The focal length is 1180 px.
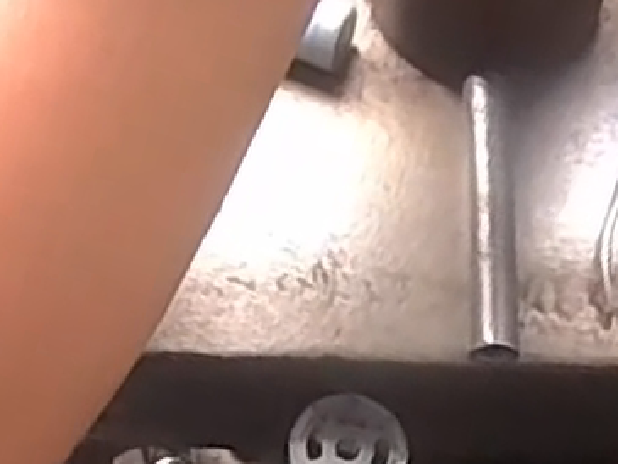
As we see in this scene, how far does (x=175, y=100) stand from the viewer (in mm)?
266

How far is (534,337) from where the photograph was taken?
52.3 cm

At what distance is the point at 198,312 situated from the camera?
522mm

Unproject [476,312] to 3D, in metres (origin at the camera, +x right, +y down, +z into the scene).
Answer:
(0.071, 0.034, 0.506)

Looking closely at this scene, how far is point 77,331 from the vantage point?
0.256 meters

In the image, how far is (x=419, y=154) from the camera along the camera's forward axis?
564 mm

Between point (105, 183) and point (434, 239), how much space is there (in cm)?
30.5

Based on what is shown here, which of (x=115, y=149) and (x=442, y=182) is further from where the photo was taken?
(x=442, y=182)

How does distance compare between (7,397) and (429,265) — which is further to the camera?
(429,265)

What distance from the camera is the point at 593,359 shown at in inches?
20.33

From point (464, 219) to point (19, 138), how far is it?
0.326 meters

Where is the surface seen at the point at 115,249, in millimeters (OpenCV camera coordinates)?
(-43, 4, 260)

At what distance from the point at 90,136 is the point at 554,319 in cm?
31.7

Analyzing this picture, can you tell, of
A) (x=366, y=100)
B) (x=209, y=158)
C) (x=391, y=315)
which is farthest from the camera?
(x=366, y=100)

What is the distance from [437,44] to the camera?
0.570m

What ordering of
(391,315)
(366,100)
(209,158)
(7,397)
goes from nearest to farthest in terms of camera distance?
(7,397), (209,158), (391,315), (366,100)

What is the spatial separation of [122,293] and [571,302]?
11.90 inches

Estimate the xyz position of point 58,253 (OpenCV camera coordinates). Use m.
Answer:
(-0.053, 0.004, 0.249)

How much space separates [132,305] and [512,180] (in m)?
0.304

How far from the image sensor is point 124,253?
0.859 ft

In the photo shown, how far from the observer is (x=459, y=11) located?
0.559 metres

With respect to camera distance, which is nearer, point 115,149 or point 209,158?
point 115,149

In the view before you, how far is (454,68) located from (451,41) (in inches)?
0.53
